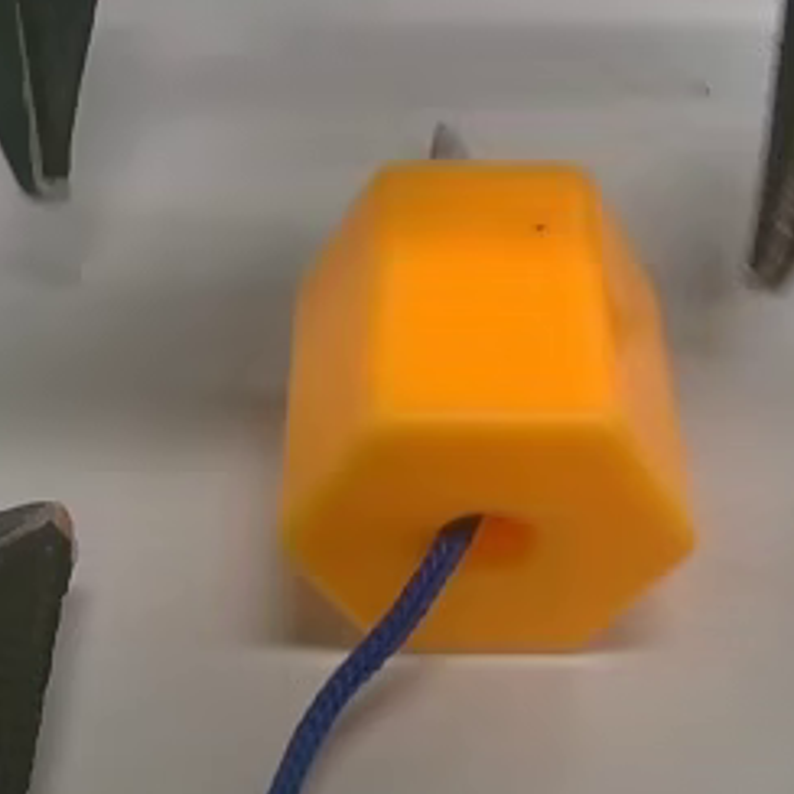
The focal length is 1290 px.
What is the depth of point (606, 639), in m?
0.106
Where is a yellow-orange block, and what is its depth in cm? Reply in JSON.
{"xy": [479, 398], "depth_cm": 8.8}
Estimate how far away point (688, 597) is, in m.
0.109
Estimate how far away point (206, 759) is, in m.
0.099
